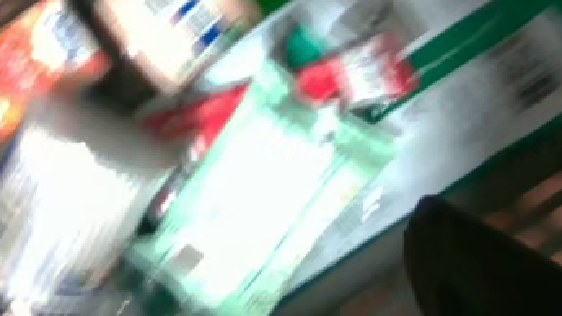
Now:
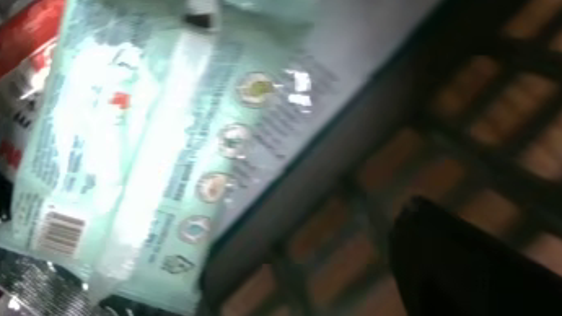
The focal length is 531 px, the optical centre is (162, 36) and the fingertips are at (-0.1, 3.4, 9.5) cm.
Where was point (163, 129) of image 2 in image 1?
[279, 203]
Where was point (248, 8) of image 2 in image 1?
[355, 135]
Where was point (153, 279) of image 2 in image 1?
[235, 312]
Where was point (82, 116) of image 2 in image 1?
[224, 185]
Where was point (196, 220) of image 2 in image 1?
[277, 276]
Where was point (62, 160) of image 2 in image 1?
[202, 212]
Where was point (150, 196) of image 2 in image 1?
[256, 248]
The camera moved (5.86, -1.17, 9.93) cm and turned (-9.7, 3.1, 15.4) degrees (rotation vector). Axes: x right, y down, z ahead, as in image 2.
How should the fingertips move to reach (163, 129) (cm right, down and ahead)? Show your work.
Match in image 1: (279, 203)
Lens distortion: small
Without the rotation = (279, 203) rotated by (9.7, -3.1, -15.4) degrees = (273, 77)
Disparity in x = 273 − 163 = 110 px
Pixels from centre = 273 − 162 = 111 px
Depth = (focal length × move right − pixels from centre × move ahead) / disparity = (531 × 5.86 − 111 × 9.93) / 110 = (3111.66 − 1102.23) / 110 = 2009.43 / 110 = 18.3 cm
Right of the camera = (x − centre x) × depth / focal length = (163 − 162) × 18.3 / 531 = 0.0 cm
Down from the camera = (y − centre y) × depth / focal length = (129 − 36) × 18.3 / 531 = 3.2 cm
From the fingertips = (right, down, depth) − fingertips = (0.0, 3.2, 18.3) − (-0.1, 3.4, 9.5) = (0.1, -0.2, 8.8) cm
Is that point where the fingertips would close? no
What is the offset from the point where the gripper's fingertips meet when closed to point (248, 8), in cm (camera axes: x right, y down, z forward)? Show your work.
Match in image 1: (355, 135)
Lens distortion: small
Without the rotation = (355, 135) rotated by (9.7, -3.1, -15.4) degrees = (329, -5)
Disparity in x = 329 − 248 = 81 px
Pixels from centre = 329 − 162 = 167 px
Depth = (focal length × move right − pixels from centre × move ahead) / disparity = (531 × 5.86 − 167 × 9.93) / 81 = (3111.66 − 1658.31) / 81 = 1453.35 / 81 = 17.9 cm
Right of the camera = (x − centre x) × depth / focal length = (248 − 162) × 17.9 / 531 = 2.9 cm
Down from the camera = (y − centre y) × depth / focal length = (8 − 36) × 17.9 / 531 = -0.9 cm
From the fingertips = (right, down, depth) − fingertips = (2.9, -0.9, 17.9) − (-0.1, 3.4, 9.5) = (3.0, -4.3, 8.4) cm
Is that point where the fingertips would close? no
